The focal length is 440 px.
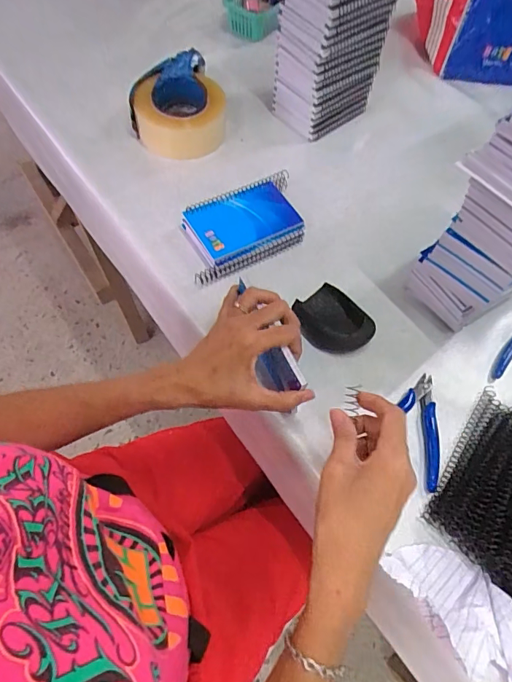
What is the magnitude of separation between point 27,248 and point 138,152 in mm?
914

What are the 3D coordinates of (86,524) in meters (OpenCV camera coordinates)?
(-0.120, 0.130, 0.308)

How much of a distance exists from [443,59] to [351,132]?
0.695ft

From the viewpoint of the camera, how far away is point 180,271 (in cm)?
51.0

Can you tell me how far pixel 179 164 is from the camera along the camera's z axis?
1.978ft

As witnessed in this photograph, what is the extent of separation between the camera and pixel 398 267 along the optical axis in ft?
1.797

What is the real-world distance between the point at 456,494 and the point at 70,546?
1.106ft

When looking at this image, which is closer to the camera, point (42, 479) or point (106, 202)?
point (42, 479)

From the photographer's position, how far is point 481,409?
1.531 feet

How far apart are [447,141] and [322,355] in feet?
1.345

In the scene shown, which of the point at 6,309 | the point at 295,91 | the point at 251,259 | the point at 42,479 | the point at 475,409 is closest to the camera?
the point at 42,479

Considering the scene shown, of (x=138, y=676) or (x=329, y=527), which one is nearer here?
(x=138, y=676)

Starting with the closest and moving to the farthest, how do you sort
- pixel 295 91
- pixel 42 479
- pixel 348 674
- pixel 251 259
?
pixel 42 479 < pixel 251 259 < pixel 295 91 < pixel 348 674

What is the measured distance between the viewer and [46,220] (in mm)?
1339

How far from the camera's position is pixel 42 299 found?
1298 millimetres

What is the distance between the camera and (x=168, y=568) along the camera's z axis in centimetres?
40.5

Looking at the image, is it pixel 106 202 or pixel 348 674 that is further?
pixel 348 674

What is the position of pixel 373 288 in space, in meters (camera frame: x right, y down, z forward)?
(0.145, -0.066, 0.542)

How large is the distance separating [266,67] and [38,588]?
66.2 cm

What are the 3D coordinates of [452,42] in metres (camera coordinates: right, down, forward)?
(0.296, -0.450, 0.658)

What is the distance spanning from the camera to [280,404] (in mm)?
391

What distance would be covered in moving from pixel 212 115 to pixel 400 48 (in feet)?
1.170

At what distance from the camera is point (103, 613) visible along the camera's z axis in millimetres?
269
